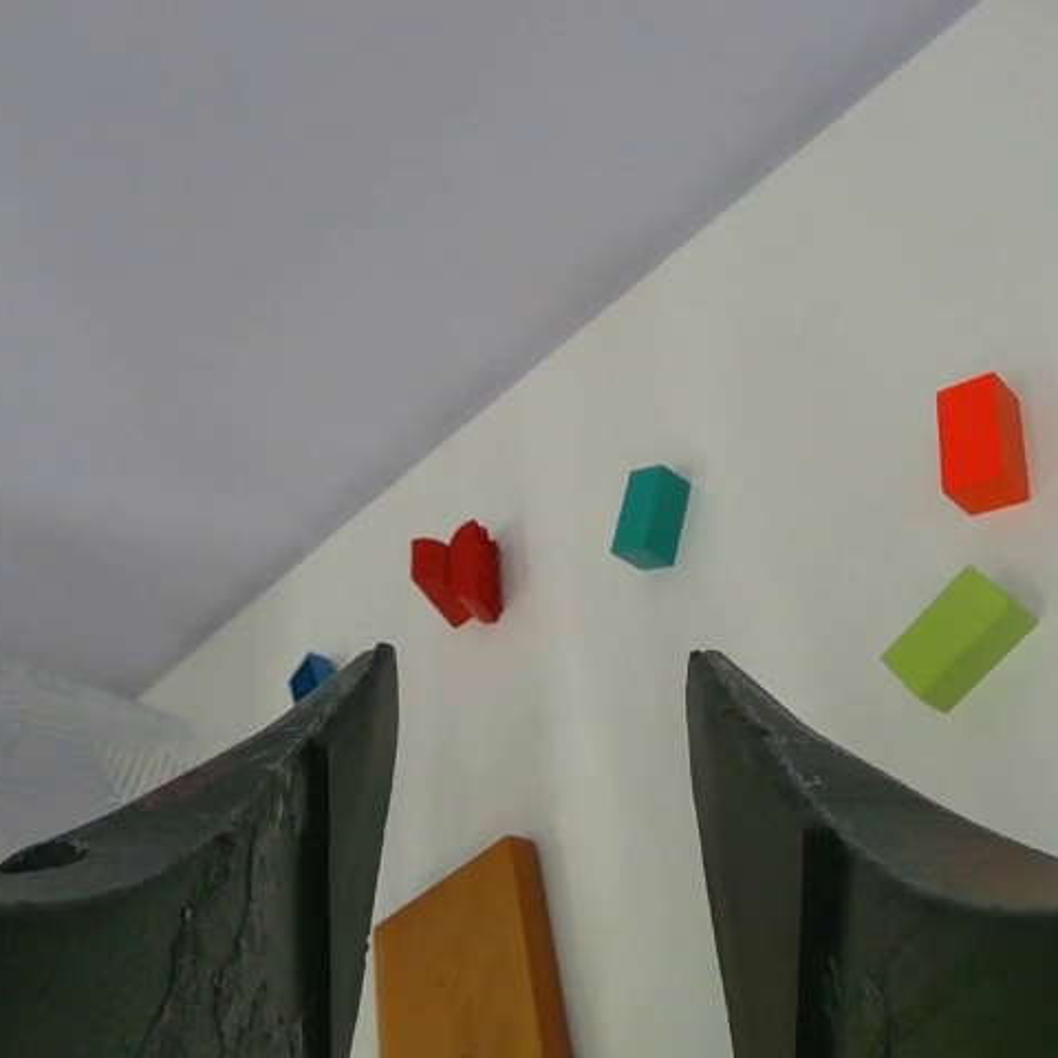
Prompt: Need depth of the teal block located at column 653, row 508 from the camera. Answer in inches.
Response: 20.0 inches

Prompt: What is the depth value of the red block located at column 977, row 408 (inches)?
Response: 15.2 inches

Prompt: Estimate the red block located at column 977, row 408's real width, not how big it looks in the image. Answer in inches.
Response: 1.2 inches

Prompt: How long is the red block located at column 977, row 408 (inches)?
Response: 2.1 inches

